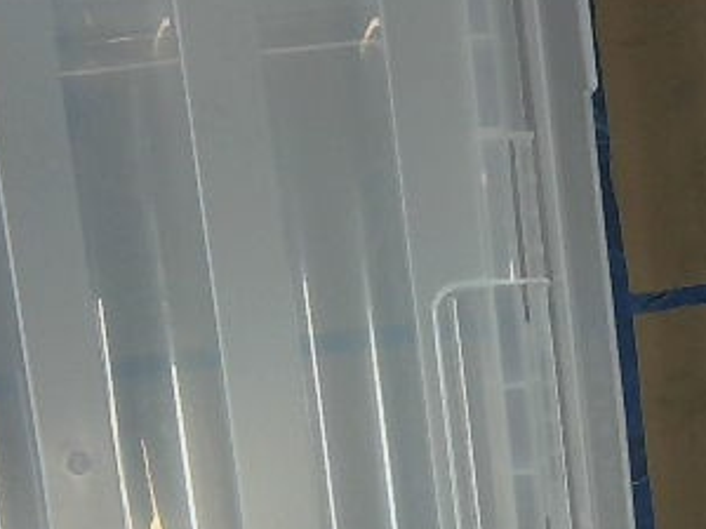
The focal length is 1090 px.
The image puts pixel column 681, row 17 at a depth of 49.0 cm.
The distance from the camera to pixel column 678, row 382 is 49.7 cm.
Pixel column 660, row 335 appears at a camera distance of 49.7 cm.
The image puts pixel column 643, row 525 at a depth of 50.1 cm.
The camera sees pixel column 657, row 426 at a depth of 49.9 cm.
Taking depth into account, pixel column 660, row 335 and pixel column 650, row 97 are 11.1 cm apart.
The camera sees pixel column 702, row 64 at a depth of 49.0 cm.
